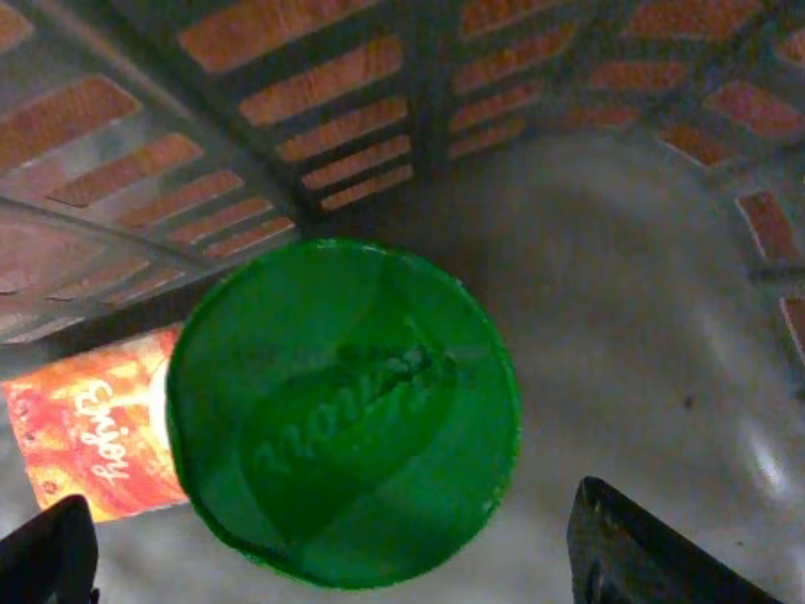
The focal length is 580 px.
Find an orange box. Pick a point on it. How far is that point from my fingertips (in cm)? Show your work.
Where the fingertips would meet: at (312, 526), depth: about 9.5 cm
Orange box: at (89, 401), depth: about 17.1 cm
Ahead = object depth - fingertip depth = 17.1 - 9.5 = 7.6 cm
Right of the fingertips: about -6.6 cm
Down from the fingertips: about -1.0 cm
Total distance = sqrt(ahead^2 + right^2 + down^2) = sqrt(7.6^2 + (-6.6)^2 + (-1.0)^2) = 10.1 cm
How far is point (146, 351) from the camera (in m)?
0.169
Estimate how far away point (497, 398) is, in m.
0.100
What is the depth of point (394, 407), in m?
0.103
